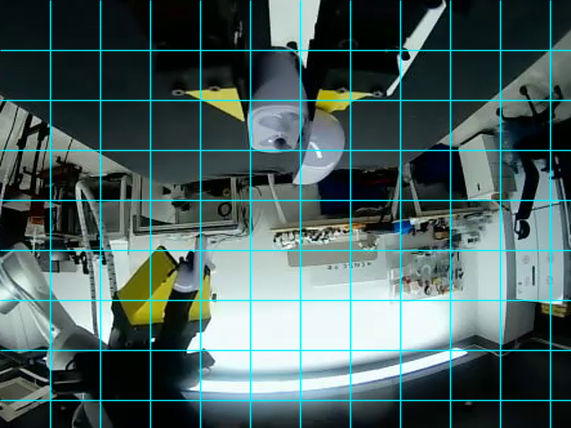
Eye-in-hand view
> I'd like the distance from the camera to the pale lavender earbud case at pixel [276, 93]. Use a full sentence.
Looking through the camera, the pale lavender earbud case at pixel [276, 93] is about 0.09 m away.
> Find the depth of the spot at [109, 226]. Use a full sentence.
Relative to the camera, the spot at [109, 226] sits at a depth of 2.97 m.
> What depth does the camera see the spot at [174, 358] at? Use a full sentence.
Seen from the camera, the spot at [174, 358] lies at a depth of 0.17 m.
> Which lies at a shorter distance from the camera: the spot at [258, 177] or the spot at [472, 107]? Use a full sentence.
Of the two, the spot at [258, 177] and the spot at [472, 107], the one nearest the camera is the spot at [472, 107].
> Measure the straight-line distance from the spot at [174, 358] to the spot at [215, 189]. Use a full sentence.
The actual distance between the spot at [174, 358] and the spot at [215, 189] is close to 2.77 m.
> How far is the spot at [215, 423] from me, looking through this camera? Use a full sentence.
From the viewpoint of this photo, the spot at [215, 423] is 2.39 m away.
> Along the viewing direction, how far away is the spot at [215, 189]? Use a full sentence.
Seen from the camera, the spot at [215, 189] lies at a depth of 2.83 m.
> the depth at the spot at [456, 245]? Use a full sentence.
In camera coordinates, the spot at [456, 245] has a depth of 3.11 m.
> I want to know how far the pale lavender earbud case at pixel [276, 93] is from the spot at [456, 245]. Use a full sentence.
As the crow flies, the pale lavender earbud case at pixel [276, 93] to the spot at [456, 245] is 3.81 m.
